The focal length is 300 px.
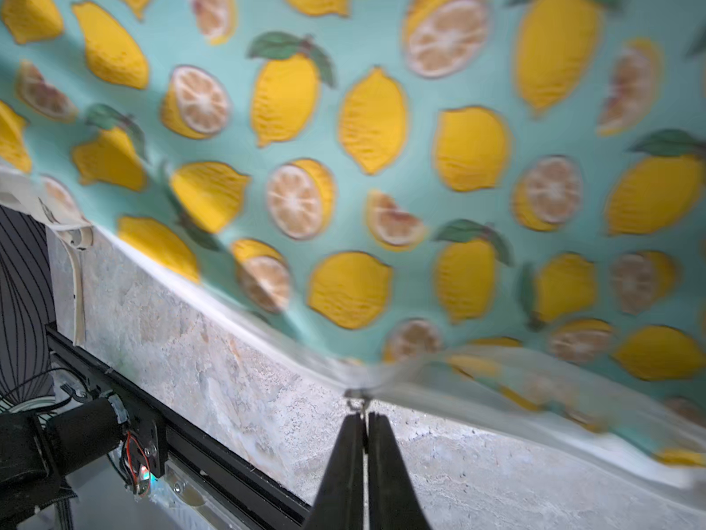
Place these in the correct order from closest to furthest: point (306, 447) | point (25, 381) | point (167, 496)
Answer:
1. point (306, 447)
2. point (167, 496)
3. point (25, 381)

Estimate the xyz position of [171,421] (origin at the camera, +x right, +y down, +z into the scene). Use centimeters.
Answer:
(-19.8, 15.9, 32.6)

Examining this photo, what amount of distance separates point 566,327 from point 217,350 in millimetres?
262

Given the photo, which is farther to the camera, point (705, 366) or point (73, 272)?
point (73, 272)

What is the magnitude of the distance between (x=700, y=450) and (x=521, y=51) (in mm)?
159

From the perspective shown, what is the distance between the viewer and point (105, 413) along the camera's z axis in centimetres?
35.6

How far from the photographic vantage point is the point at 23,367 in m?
0.520

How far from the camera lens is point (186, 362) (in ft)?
0.992

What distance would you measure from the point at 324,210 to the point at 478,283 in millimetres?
82

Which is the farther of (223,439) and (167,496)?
(167,496)

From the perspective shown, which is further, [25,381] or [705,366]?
[25,381]

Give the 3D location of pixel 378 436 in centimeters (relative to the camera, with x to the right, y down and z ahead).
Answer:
(0.7, 4.4, 8.3)

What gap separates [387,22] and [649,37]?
3.79 inches

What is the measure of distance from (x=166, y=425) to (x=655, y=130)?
17.59 inches

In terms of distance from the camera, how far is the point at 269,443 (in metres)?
0.246

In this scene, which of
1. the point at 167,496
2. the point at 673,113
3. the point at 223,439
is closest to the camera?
the point at 673,113

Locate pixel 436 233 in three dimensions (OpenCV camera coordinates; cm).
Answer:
(4.1, -1.4, 14.5)

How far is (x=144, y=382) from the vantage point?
1.162 feet

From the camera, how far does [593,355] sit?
13.2cm

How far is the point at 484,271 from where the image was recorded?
0.142 m

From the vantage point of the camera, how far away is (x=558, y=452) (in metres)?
0.138

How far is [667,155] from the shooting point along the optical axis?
0.109 meters

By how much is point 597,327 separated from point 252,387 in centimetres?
23.6
